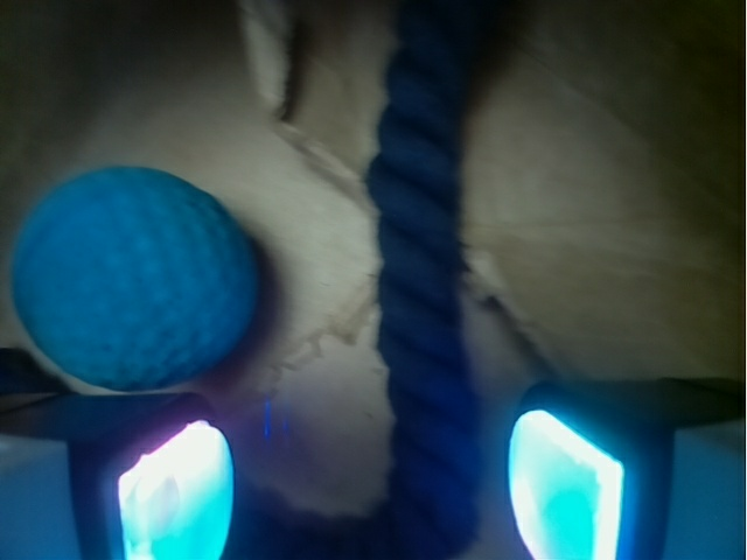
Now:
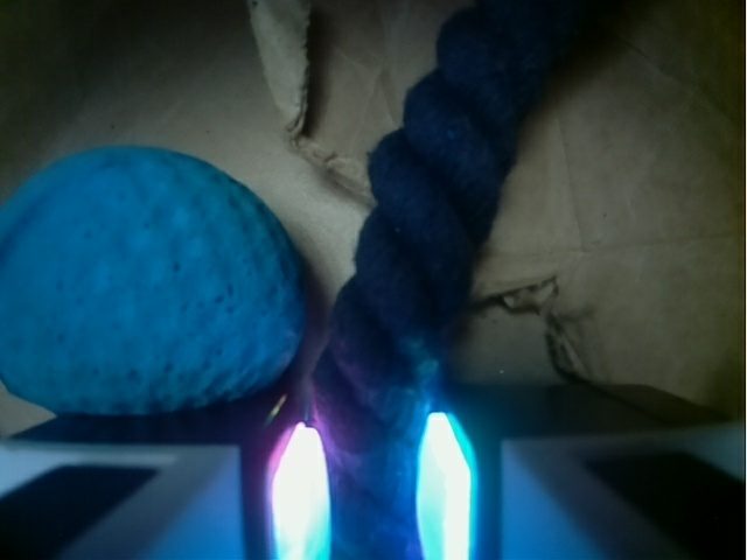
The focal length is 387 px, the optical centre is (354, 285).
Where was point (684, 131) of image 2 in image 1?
[590, 137]
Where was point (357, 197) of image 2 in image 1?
[324, 173]
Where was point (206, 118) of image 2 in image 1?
[211, 101]
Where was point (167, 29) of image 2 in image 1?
[184, 26]
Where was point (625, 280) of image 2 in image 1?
[522, 251]
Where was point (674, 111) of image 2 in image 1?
[583, 120]
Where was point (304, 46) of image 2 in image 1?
[288, 52]
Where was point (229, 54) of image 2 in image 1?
[232, 51]
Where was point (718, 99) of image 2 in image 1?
[625, 111]
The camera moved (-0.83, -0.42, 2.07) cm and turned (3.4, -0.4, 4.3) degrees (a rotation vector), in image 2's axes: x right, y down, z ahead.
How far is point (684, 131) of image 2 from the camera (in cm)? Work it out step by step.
Same point in image 1: (590, 137)
Lens distortion: too large to triangulate
Depth by eye ≈ 6.2 cm
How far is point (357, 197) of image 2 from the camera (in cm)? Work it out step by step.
Same point in image 1: (324, 173)
Lens distortion: small
Corrected for the turn = (324, 173) rotated by (-3.4, 0.4, -4.3) degrees = (320, 200)
Shift in x = 320 - 357 = -37 px
Pixels from centre = 320 - 354 = -34 px
Depth = (focal length · move right - pixels from centre · move ahead) / shift = (387 · (-0.83) - (-34) · 2.07) / (-37) = (-321.21 - (-70.38)) / (-37) = -250.83 / (-37) = 6.8 cm
